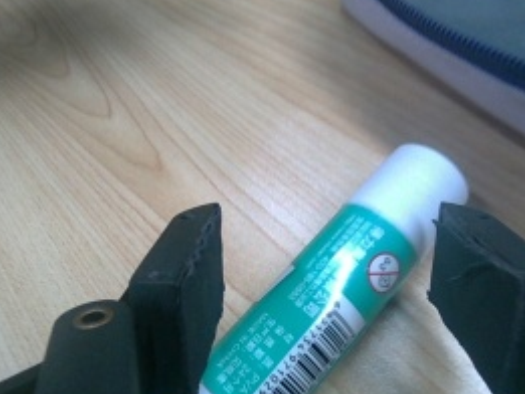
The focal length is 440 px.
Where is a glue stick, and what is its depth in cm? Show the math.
Position in the image: (278, 352)
Opposite edges: (278, 282), (350, 344)
Size in the image = √((350 - 278)² + (344 - 282)²) = 95 px
Physical size ≈ 2.4 cm
Depth = focal length · physical size / size in the image = 440 · 2.4 / 95 = 11.1 cm
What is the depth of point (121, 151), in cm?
16.8
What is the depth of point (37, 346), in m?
0.130
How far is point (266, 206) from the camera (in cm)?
14.7
